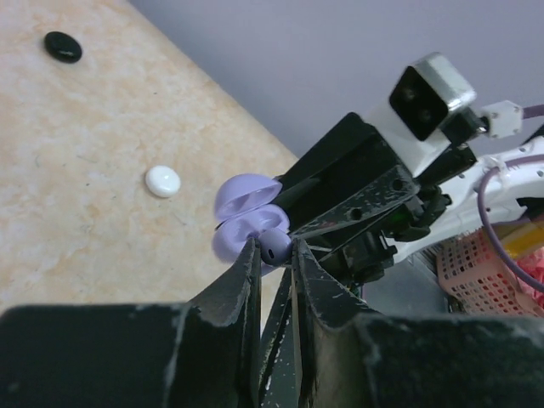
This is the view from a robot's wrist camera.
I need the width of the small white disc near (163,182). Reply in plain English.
The small white disc near (163,182) measures 4.8 cm across.

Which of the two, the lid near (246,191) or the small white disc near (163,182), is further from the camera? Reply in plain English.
Of the lid near (246,191) and the small white disc near (163,182), the camera is farther from the small white disc.

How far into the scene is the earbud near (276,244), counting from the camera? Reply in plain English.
Measured from the camera, the earbud near (276,244) is 13.7 cm away.

